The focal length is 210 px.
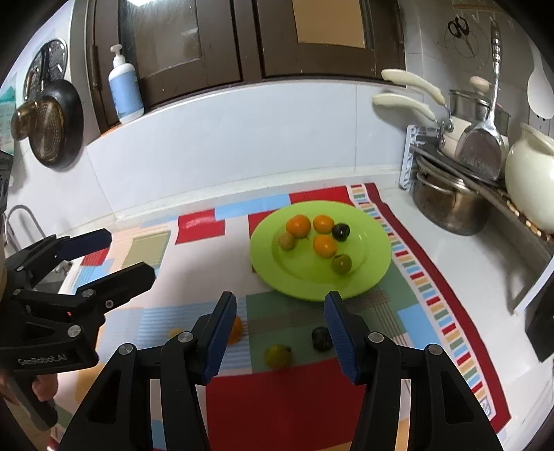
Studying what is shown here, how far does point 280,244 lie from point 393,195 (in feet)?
1.00

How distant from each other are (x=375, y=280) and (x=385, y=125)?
1.113 feet

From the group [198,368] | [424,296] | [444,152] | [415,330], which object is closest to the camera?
[198,368]

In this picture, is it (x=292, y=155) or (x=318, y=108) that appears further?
(x=292, y=155)

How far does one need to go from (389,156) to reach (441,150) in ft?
0.45

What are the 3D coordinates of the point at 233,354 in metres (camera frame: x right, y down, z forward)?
(-0.054, 0.132, 0.215)

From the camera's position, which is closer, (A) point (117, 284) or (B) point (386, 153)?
(A) point (117, 284)

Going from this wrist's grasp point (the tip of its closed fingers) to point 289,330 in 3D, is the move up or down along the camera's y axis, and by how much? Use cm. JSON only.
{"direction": "down", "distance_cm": 7.0}

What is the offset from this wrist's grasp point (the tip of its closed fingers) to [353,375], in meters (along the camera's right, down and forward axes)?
(0.026, 0.014, -0.065)

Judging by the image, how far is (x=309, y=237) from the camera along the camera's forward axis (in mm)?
346

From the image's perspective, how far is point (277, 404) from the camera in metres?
0.17

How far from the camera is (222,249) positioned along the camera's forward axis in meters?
0.35

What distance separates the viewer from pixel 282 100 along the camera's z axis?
328mm

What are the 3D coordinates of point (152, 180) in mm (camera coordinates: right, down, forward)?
(-271, -122, 380)

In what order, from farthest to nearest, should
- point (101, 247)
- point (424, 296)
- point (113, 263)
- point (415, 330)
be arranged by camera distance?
point (113, 263) → point (424, 296) → point (415, 330) → point (101, 247)

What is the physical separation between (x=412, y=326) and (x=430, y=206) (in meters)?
0.25

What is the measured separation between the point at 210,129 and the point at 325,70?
0.27 meters

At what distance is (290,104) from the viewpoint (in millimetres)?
335

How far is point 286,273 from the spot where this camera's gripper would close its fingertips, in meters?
0.16

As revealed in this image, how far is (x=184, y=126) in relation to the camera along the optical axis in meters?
0.33

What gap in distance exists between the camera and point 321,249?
0.976ft

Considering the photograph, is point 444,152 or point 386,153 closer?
point 444,152

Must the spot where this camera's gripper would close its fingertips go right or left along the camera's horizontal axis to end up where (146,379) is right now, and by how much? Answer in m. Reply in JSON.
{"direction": "left", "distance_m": 0.056}

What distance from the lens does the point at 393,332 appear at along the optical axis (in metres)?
0.21

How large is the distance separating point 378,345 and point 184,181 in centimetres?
43.5

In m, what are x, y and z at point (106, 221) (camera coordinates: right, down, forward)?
(-0.438, -0.042, 0.404)

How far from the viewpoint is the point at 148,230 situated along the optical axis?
0.41 m
